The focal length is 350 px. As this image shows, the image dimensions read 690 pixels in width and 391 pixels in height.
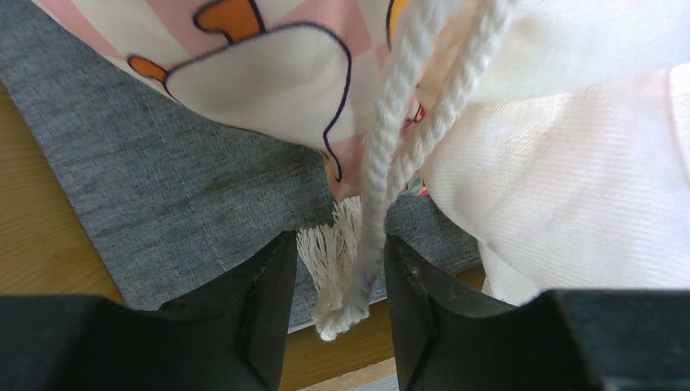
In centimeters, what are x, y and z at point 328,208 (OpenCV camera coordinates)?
(-0.8, 0.5, 17.4)

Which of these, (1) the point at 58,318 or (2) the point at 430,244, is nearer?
(1) the point at 58,318

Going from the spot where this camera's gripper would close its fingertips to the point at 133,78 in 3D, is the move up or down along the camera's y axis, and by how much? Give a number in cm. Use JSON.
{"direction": "up", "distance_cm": 7.0}

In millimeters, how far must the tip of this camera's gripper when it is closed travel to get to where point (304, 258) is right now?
34

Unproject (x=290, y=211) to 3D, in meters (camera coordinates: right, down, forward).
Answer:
(-0.026, 0.007, 0.173)

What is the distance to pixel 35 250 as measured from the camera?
14.1 centimetres

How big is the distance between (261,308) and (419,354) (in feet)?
0.124

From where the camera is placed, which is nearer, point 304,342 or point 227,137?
point 227,137

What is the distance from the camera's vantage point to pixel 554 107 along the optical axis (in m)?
0.097

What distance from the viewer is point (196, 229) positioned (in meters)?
0.168

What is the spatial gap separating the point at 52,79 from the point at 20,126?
0.087ft

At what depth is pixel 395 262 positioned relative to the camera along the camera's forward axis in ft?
0.357

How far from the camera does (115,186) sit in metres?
0.158

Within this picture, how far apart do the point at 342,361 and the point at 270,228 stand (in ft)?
0.240

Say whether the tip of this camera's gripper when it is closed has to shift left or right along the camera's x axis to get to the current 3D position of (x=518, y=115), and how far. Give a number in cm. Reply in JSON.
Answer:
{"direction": "right", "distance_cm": 5.2}

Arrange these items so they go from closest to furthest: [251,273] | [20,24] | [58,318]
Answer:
[58,318] → [251,273] → [20,24]

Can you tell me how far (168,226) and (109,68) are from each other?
0.239 feet

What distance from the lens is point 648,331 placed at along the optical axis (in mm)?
32

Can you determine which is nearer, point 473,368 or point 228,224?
point 473,368

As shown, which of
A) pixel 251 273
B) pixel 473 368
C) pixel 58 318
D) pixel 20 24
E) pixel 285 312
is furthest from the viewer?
pixel 20 24

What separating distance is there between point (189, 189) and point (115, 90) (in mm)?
52

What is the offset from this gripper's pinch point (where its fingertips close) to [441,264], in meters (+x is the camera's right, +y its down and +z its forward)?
(0.052, 0.016, 0.032)

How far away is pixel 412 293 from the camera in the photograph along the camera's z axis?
83 mm

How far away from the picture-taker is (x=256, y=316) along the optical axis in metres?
0.080

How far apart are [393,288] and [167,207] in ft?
0.374

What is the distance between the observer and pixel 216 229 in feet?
0.558

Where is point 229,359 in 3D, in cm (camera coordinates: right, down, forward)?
(-2.0, 2.9, 6.2)
